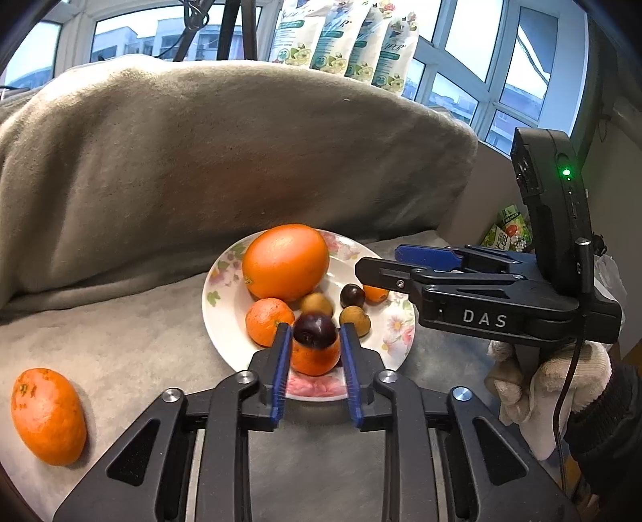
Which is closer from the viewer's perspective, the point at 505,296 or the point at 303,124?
the point at 505,296

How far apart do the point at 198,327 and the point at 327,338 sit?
128mm

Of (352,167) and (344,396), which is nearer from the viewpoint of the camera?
(344,396)

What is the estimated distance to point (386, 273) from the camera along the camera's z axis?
0.15 meters

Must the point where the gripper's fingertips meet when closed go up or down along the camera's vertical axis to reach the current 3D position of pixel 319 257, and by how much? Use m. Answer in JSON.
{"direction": "up", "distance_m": 0.042}

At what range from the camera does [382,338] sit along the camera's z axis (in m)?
0.20

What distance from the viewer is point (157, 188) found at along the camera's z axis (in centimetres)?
14.8

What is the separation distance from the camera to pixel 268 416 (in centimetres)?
6.4

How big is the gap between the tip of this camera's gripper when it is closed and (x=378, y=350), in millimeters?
79

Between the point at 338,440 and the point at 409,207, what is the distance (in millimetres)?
296

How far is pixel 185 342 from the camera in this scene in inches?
6.79

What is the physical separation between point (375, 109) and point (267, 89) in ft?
0.36

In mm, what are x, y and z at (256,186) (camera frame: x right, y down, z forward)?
(-52, -69, 200)

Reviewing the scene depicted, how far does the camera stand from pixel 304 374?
16.0cm

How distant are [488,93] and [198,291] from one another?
6.661 feet

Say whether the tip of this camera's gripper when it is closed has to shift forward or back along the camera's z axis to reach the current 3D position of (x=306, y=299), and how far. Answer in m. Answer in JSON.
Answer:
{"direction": "forward", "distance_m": 0.073}

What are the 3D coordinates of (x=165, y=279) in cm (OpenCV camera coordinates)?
(-14.9, 1.3, 21.0)

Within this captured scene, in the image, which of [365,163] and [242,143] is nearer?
[242,143]

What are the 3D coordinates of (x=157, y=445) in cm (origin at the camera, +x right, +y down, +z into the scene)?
(-4.2, 4.8, 4.2)

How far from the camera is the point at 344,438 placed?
144mm

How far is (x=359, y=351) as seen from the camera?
9.5 centimetres

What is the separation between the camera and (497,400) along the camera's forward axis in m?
0.17

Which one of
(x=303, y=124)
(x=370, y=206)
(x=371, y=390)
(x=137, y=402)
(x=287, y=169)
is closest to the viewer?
(x=371, y=390)

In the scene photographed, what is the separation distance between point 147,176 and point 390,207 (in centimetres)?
27.5

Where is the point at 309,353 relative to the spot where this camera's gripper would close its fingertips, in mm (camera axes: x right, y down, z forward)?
(-4, 21, 20)

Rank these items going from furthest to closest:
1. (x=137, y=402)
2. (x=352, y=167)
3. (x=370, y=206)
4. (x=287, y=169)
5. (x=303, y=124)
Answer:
(x=370, y=206) → (x=352, y=167) → (x=287, y=169) → (x=303, y=124) → (x=137, y=402)

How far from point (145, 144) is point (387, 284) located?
0.19 meters
